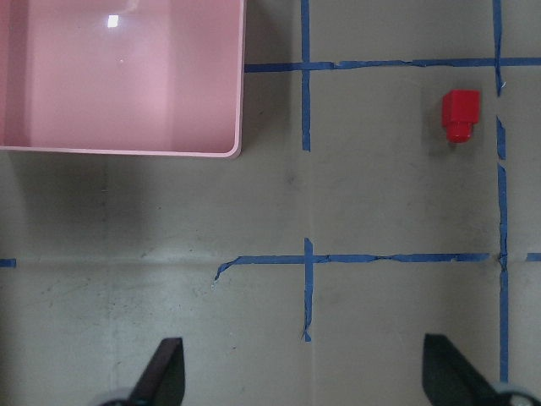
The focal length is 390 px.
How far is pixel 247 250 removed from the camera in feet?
1.610

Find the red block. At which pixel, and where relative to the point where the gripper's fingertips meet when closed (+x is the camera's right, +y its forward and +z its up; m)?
(461, 114), offset (0.205, 0.290, 0.159)

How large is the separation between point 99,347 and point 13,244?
171mm

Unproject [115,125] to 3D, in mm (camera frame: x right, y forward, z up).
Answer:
(-197, 494, 97)

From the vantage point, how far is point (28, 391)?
1.641 feet

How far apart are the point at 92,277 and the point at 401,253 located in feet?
1.275

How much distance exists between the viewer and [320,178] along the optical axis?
48.8 cm

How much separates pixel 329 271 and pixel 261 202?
12.0 cm

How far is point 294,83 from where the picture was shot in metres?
0.489

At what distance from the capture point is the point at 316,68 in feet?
1.602

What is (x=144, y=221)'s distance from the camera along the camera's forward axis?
49.5 cm

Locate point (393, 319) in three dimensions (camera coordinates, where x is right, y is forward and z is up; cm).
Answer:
(14.9, 48.5, -14.3)

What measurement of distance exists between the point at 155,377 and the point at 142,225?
1.313 ft

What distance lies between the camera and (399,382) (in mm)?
485

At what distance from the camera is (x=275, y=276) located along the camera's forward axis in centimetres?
49.0
